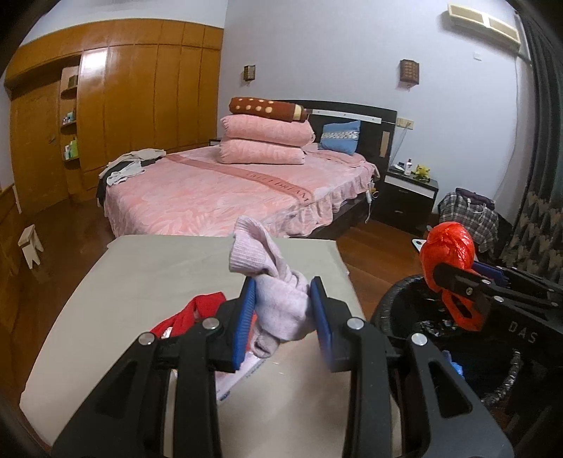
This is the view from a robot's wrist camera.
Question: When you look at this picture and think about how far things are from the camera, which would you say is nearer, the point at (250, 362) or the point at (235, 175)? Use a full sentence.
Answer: Comparing how far the point at (250, 362) and the point at (235, 175) are from the camera, the nearer is the point at (250, 362).

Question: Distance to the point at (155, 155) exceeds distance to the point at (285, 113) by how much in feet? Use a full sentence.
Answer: The extra depth of the point at (155, 155) over the point at (285, 113) is 0.9 feet.

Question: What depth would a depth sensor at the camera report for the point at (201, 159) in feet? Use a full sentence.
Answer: The camera's distance to the point at (201, 159) comes out to 5.1 feet.

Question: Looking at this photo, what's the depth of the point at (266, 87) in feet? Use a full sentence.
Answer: The point at (266, 87) is at a depth of 8.1 feet.

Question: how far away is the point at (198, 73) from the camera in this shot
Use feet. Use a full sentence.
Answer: The distance from the camera to the point at (198, 73) is 8.4 feet.

